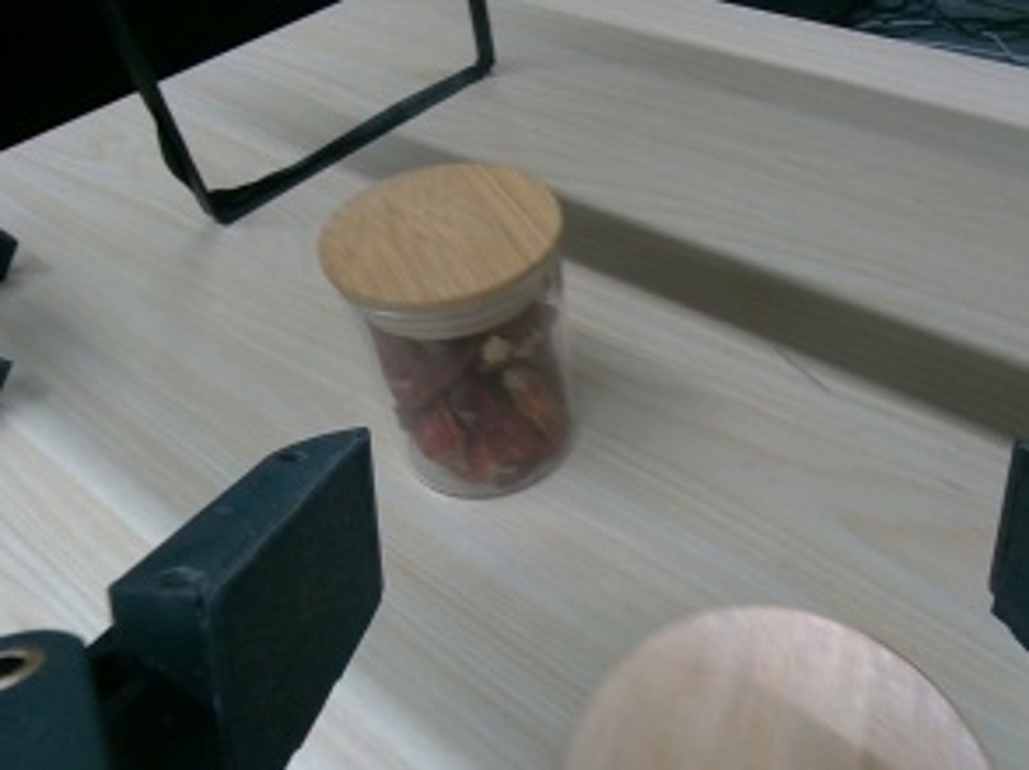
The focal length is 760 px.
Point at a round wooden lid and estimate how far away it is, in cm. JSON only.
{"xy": [782, 743], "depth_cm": 11.7}
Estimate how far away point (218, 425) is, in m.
0.28
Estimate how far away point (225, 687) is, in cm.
6.0
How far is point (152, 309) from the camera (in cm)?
33.2
